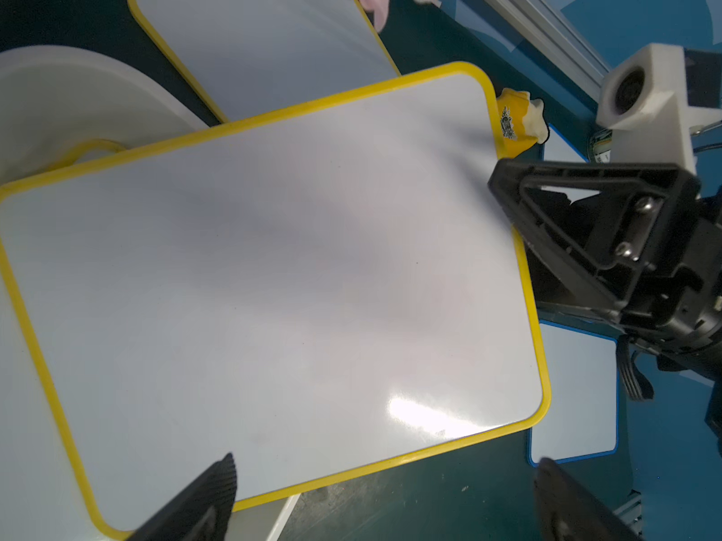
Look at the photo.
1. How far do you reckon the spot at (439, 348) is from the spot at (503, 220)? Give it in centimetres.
7.8cm.
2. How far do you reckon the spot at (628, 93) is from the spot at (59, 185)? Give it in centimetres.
31.1cm.
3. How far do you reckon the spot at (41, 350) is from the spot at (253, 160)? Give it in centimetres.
16.2cm.
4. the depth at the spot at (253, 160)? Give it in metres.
0.175m.
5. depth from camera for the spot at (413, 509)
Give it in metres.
0.325m.
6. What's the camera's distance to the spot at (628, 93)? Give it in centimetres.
15.3cm.
